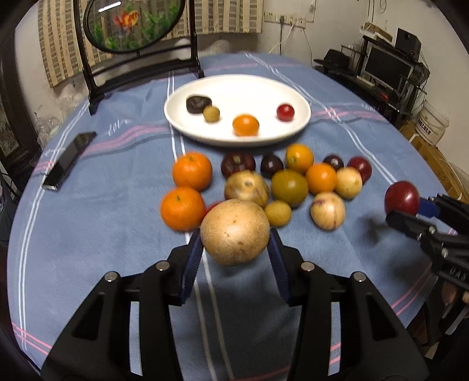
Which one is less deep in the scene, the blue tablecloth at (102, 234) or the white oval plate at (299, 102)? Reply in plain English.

The blue tablecloth is in front.

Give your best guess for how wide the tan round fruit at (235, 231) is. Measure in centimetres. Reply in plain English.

Close to 4.3 centimeters.

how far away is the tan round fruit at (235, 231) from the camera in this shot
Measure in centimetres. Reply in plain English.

10.0 centimeters or so.

